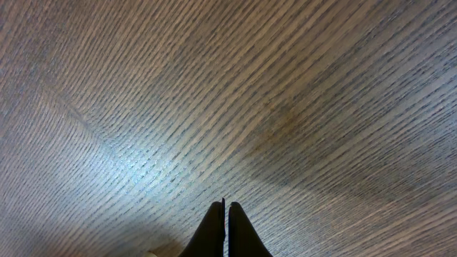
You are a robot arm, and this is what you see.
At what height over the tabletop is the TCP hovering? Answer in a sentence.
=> The tips are 24 mm up.
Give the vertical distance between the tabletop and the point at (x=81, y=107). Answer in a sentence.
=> Its height is 0 mm.
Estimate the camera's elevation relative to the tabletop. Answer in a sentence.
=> It's 105 mm up.
